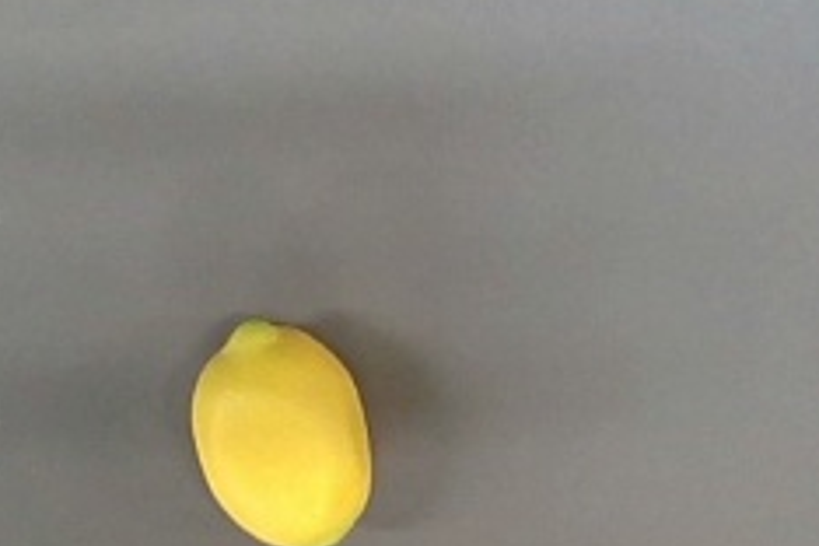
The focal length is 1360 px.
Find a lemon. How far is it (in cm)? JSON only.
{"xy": [281, 439], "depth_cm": 49.2}
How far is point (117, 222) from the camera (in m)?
0.53
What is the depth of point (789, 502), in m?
0.55
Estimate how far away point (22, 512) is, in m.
0.56
